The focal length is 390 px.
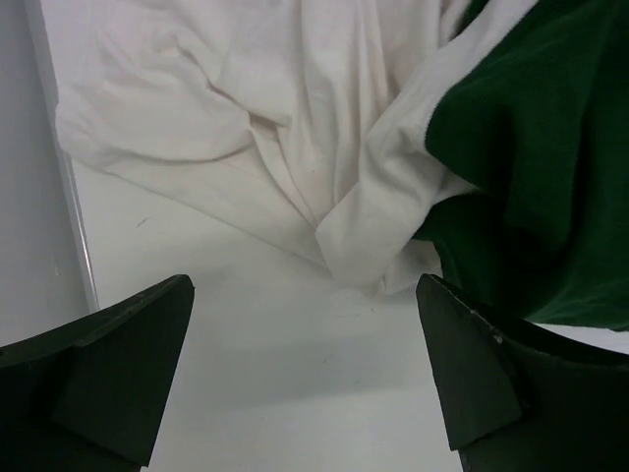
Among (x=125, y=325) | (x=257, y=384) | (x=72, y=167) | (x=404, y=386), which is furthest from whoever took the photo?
(x=72, y=167)

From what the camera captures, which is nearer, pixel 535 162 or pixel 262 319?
pixel 535 162

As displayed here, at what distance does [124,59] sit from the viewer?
26.7 cm

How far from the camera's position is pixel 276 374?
0.843ft

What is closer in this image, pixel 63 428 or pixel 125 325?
pixel 63 428

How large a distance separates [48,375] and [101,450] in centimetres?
2.9

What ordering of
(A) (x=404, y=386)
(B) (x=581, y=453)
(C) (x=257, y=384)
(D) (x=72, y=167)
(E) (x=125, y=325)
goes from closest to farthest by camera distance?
(B) (x=581, y=453), (E) (x=125, y=325), (A) (x=404, y=386), (C) (x=257, y=384), (D) (x=72, y=167)

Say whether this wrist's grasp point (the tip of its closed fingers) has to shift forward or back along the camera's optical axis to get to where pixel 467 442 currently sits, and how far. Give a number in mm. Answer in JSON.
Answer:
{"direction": "back", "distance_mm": 48}

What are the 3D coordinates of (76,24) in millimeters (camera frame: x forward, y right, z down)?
(275, -175, -157)

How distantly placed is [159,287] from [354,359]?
149mm

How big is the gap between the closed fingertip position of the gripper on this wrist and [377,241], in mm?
43

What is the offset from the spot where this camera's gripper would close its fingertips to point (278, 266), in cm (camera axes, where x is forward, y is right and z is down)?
(10.2, -1.9, 0.0)

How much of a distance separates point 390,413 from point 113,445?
0.18 meters

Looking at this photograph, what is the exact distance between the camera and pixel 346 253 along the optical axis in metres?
0.18

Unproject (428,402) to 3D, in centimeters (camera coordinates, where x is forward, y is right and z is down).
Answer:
(23.4, 6.8, 9.9)

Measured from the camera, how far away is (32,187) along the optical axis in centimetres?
34.6

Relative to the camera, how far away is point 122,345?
0.323ft

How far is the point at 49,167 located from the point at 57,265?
94 millimetres

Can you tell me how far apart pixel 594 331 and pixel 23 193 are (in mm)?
443

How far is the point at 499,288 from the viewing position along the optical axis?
14.5 cm

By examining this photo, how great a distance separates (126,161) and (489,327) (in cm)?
26.6

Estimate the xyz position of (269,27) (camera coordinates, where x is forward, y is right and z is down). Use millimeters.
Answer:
(241, -30, -135)

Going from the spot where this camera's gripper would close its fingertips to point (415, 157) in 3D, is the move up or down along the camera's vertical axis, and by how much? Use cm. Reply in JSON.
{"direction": "up", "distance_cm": 5.0}

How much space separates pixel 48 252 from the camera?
1.151 feet

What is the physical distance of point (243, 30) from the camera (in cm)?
24.5

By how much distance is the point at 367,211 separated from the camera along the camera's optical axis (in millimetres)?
168

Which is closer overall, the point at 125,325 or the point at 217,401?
the point at 125,325
